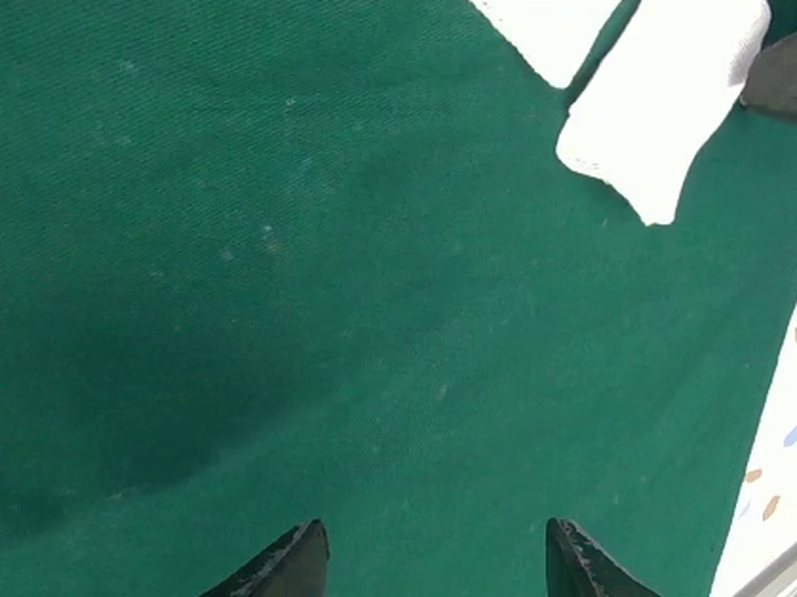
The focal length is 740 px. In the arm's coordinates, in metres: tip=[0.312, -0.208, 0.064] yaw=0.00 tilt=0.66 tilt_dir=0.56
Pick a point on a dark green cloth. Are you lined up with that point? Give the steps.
Dark green cloth: at (234, 257)
Spot straight below the gripper: (334, 422)
Offset right in the picture ≈ -0.019 m
Offset up in the picture ≈ 0.046 m
Picture right, in the arm's axes = (cos(yaw), sin(yaw)) = (cos(0.00), sin(0.00)) = (1.000, 0.000)
Picture up, in the arm's axes = (-sin(yaw), cos(yaw)) = (0.000, 1.000)
Move = offset right × picture right + offset up × picture up = -0.019 × (1.000, 0.000) + 0.046 × (0.000, 1.000) = (-0.019, 0.046) m
New position = tip + move = (0.312, -0.208) + (-0.019, 0.046) = (0.293, -0.162) m
Length of the move = √((-0.019)² + 0.046²) = 0.050 m
Lined up (within 0.02 m)? 0.050 ≥ 0.02, so no
